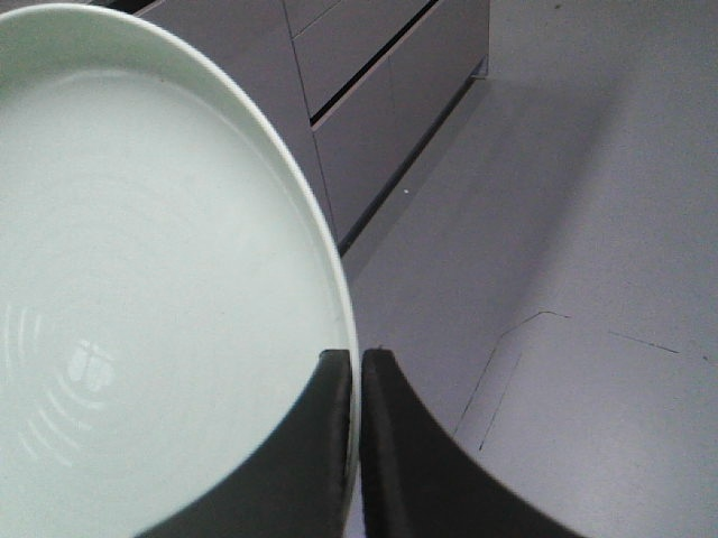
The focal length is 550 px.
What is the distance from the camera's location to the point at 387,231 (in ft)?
5.523

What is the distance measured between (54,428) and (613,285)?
4.680ft

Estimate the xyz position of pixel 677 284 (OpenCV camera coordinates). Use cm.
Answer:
(77.9, 7.9, 136.9)

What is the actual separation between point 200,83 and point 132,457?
0.372ft

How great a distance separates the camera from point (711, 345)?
1.231 meters

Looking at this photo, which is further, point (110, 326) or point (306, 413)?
point (110, 326)

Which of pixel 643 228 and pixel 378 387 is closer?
pixel 378 387

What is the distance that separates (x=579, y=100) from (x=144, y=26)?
6.974ft

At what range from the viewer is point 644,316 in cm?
131.6

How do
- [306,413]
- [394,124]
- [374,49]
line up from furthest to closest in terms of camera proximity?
1. [394,124]
2. [374,49]
3. [306,413]

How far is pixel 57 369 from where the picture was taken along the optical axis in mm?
175

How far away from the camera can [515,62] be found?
7.621ft

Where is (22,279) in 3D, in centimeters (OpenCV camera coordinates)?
(-10.7, 0.9, 18.0)

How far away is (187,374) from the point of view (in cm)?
16.8

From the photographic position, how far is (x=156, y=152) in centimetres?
17.5

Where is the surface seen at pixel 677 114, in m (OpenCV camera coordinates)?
(1.067, -0.460, 1.875)

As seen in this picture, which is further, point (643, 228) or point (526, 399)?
point (643, 228)

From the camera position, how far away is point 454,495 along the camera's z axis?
6.7 cm

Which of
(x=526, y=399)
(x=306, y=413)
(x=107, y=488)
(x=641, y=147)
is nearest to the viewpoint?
(x=306, y=413)

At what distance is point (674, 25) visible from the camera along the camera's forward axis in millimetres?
2338

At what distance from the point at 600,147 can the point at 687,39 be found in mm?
838

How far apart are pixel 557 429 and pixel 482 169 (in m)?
0.932

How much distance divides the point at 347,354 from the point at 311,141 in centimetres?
121.9
